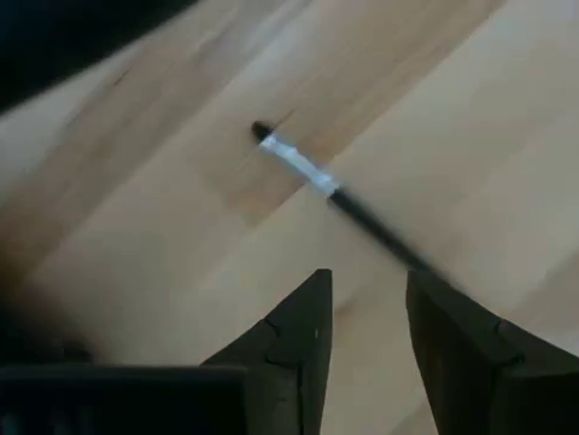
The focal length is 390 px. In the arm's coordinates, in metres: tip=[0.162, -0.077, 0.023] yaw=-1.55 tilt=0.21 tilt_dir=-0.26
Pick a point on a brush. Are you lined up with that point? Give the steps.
Brush: pixel (334, 193)
Going straight down, the gripper lands at: (357, 256)
Gap right in the picture ~ -0.008 m
Gap up in the picture ~ 0.024 m
Picture right, in the arm's axes = (cos(yaw), sin(yaw)) = (cos(-1.55), sin(-1.55)) = (0.021, -1.000)
Picture up, in the arm's axes = (-sin(yaw), cos(yaw)) = (1.000, 0.021)
Move = gap right * picture right + gap up * picture up = -0.008 * (0.021, -1.000) + 0.024 * (1.000, 0.021) = (0.024, 0.009) m
New position = tip + move = (0.162, -0.077) + (0.024, 0.009) = (0.186, -0.068) m
Distance to move = sqrt(0.024**2 + 0.009**2) = 0.026 m
Lined up (within 0.02 m)? 0.026 >= 0.02, so no
